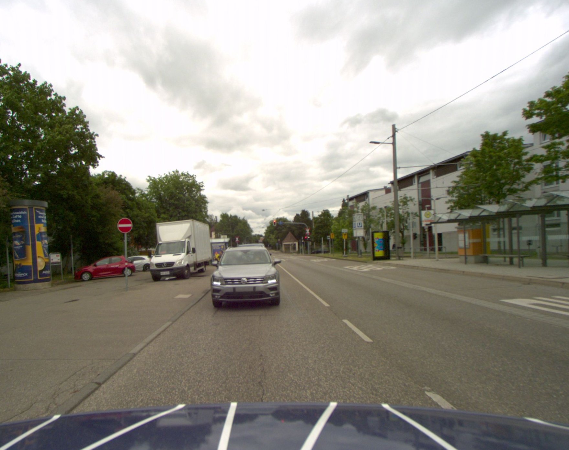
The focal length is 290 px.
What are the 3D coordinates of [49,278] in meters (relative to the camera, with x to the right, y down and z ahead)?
(-11.28, 2.50, 12.19)

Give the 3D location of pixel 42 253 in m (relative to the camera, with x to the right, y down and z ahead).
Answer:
(-11.36, 1.28, 12.02)

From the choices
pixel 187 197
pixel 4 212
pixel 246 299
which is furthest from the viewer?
pixel 187 197

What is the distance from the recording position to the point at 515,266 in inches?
611

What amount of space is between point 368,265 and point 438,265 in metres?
5.51

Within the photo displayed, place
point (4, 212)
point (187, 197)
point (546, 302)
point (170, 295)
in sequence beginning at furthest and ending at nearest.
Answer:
point (187, 197) → point (4, 212) → point (170, 295) → point (546, 302)

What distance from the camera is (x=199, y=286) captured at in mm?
12427

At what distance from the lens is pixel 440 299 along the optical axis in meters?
9.50

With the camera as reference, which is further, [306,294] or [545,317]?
[306,294]

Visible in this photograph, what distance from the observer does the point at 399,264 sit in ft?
67.0

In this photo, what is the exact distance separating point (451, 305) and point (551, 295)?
310 cm

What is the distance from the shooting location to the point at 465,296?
9.80 metres

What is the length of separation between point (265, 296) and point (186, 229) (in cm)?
1082

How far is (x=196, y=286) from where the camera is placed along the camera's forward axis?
41.9 ft

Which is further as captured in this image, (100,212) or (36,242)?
(100,212)

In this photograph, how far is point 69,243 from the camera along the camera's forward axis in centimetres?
2151

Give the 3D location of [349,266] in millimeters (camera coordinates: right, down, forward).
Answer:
(4610, 3226, 23300)

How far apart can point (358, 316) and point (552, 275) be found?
915cm

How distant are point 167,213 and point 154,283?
137 feet

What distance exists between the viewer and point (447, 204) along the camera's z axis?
4003 cm

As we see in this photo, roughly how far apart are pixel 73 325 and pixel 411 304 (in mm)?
8849

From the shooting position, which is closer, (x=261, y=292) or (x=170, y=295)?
(x=261, y=292)

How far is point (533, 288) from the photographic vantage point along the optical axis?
1055 cm
